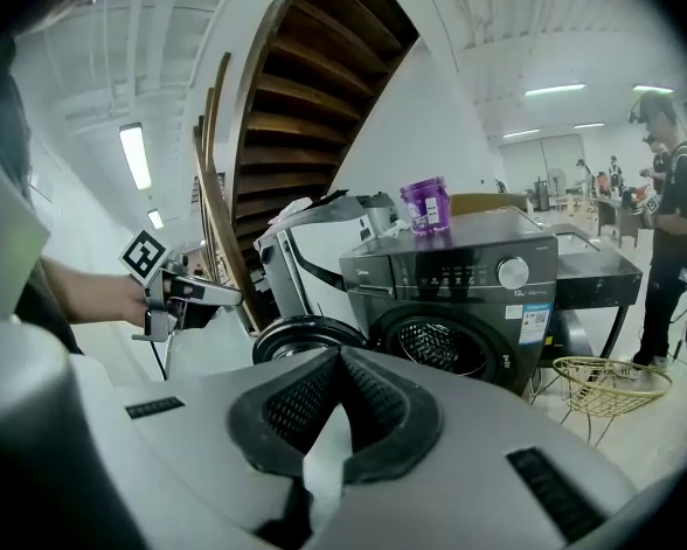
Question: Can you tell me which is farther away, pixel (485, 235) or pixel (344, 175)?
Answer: pixel (344, 175)

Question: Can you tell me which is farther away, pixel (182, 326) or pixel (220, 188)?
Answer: pixel (220, 188)

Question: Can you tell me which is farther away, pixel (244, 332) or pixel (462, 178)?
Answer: pixel (244, 332)

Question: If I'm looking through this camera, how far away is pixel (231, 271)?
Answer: 1.48 m

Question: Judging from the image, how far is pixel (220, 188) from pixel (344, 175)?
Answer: 1.33 m

